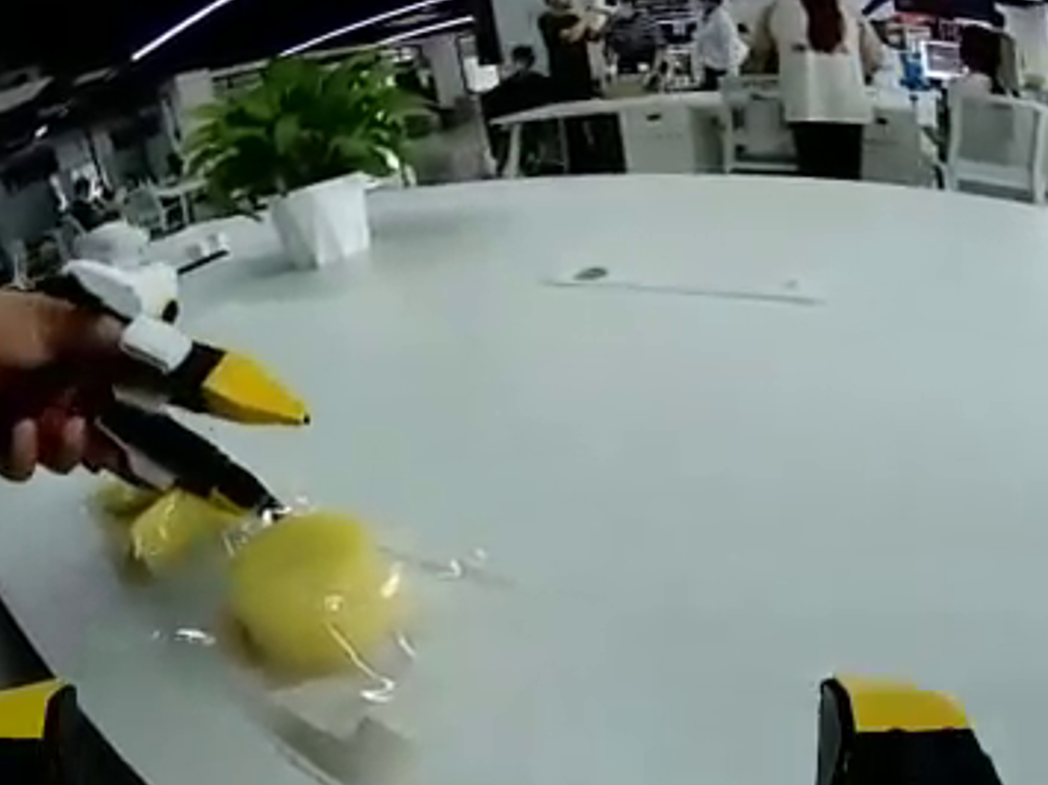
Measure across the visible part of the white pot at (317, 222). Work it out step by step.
True span ≈ 12.8 cm
Edges: (283, 236), (365, 211)
Span in the image = √((365 − 283)² + (236 − 211)²) = 86 px
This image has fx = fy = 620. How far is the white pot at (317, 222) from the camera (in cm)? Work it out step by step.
Depth = focal length × true span / span in the image = 620 × 12.8 / 86 = 92.3 cm
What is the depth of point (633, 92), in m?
3.587
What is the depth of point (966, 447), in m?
0.281
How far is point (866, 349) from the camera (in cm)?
39.8
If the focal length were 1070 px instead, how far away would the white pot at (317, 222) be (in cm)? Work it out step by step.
Depth = focal length × true span / span in the image = 1070 × 12.8 / 86 = 159.3 cm
